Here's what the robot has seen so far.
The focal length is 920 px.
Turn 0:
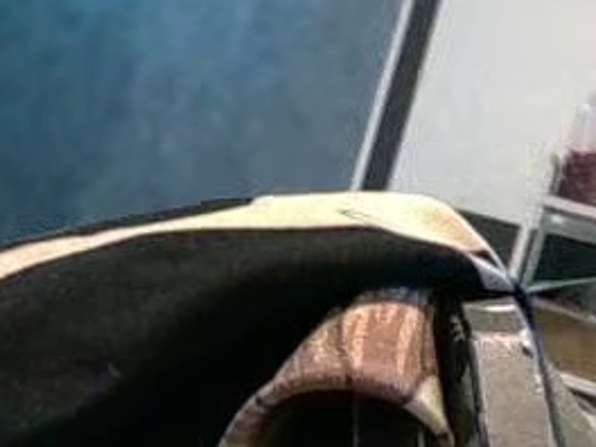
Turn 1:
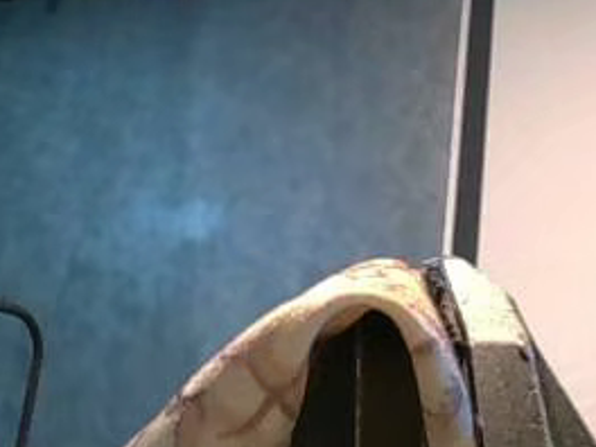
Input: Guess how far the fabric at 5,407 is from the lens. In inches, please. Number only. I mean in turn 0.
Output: 3.4
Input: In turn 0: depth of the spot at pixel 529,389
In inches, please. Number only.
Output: 3.0
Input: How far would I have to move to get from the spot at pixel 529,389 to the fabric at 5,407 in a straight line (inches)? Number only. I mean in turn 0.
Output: 1.9
